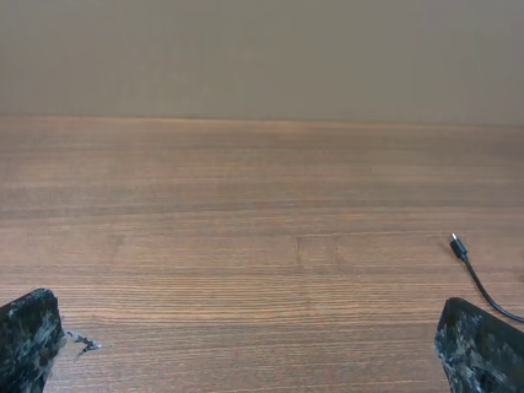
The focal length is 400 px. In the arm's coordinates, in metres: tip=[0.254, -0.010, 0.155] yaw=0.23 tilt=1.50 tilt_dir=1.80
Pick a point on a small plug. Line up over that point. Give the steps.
Small plug: pixel (457, 245)
Going straight down, the gripper lands: below the image
Error right in the image ≈ 0.196 m
Error up in the image ≈ 0.225 m
Image right, in the arm's axes = (cos(yaw), sin(yaw)) = (cos(0.23), sin(0.23)) = (0.974, 0.228)
Image up, in the arm's axes = (-sin(yaw), cos(yaw)) = (-0.228, 0.974)
Move = error right × image right + error up × image up = 0.196 × (0.974, 0.228) + 0.225 × (-0.228, 0.974) = (0.140, 0.264) m
Goal = tip + move = (0.254, -0.010) + (0.140, 0.264) = (0.394, 0.254) m
Length of the move = √(0.140² + 0.264²) = 0.299 m
Lined up to begin with (within 0.02 m)? 0.299 ≥ 0.02, so no
